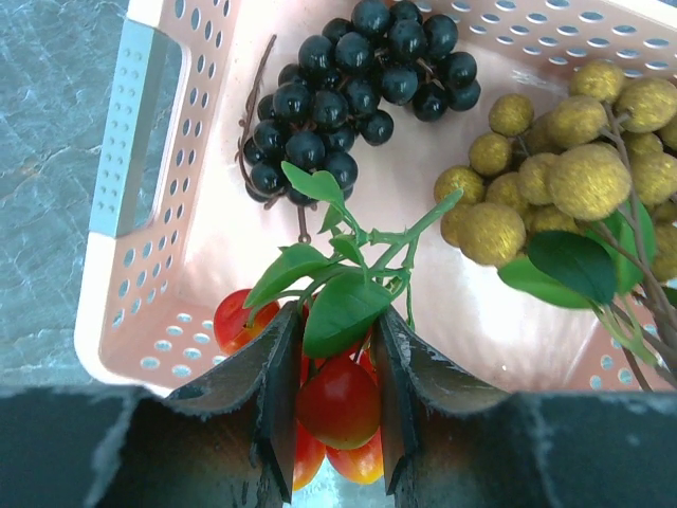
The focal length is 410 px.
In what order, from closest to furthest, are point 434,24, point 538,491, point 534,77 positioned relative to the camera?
point 538,491
point 434,24
point 534,77

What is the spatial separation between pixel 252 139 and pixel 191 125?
1.16 inches

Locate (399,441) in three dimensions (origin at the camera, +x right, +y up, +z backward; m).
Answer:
(0.011, -0.037, -0.082)

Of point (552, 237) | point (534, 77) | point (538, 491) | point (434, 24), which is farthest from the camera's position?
point (534, 77)

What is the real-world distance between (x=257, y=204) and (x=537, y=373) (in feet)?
0.707

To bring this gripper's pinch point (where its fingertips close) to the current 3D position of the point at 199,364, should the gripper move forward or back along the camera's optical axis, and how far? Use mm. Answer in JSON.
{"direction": "forward", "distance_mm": 52}

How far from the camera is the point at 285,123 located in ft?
0.656

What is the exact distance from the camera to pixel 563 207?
15.6cm

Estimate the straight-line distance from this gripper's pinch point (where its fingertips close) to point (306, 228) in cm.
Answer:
10.3

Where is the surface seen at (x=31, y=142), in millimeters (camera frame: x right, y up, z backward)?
(-175, 62, -228)

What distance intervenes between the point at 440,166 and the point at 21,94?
234 mm

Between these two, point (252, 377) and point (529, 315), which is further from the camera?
point (529, 315)

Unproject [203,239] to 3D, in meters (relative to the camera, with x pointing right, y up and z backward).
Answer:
(-0.084, 0.008, -0.244)

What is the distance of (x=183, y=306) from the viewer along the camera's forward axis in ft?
0.806

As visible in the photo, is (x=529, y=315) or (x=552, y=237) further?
(x=529, y=315)

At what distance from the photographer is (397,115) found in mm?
230

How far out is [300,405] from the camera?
117mm

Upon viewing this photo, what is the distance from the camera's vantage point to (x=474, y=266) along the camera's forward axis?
10.04 inches

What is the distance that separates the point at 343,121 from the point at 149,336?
5.65 inches

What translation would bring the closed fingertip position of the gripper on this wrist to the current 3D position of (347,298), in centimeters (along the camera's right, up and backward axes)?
(0.3, 0.5, 2.3)

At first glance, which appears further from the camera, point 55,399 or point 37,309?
point 37,309

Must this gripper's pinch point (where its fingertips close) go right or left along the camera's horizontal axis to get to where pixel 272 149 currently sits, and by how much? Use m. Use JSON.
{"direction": "left", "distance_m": 0.033}

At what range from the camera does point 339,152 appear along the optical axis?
202 millimetres

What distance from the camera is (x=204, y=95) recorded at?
20.4cm

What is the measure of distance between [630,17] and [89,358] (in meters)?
0.256

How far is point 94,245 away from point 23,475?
0.504 ft

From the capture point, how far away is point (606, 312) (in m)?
0.149
